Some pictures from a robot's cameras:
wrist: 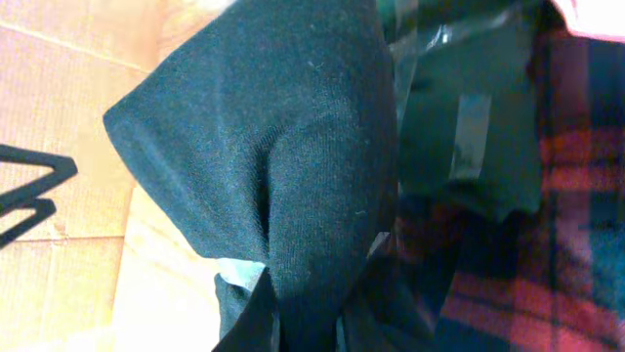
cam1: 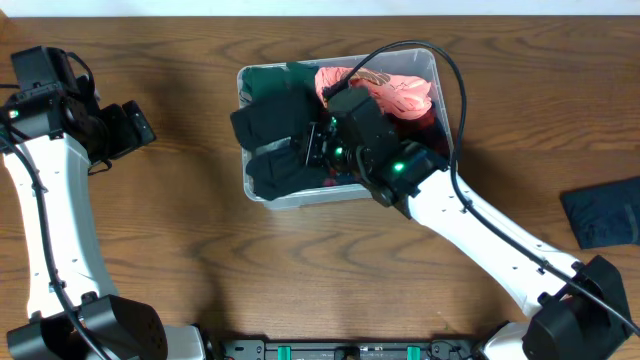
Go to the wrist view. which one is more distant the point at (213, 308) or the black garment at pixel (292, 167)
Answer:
The point at (213, 308).
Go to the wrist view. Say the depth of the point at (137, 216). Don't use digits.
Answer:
Sixty-nine centimetres.
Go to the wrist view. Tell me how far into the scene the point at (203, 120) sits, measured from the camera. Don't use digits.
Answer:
Nine centimetres.
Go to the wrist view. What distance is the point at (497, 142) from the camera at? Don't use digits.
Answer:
Fourteen centimetres.
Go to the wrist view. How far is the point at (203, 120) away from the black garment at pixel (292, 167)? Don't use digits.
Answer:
Three centimetres.
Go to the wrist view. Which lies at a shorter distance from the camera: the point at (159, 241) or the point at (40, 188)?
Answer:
The point at (40, 188).
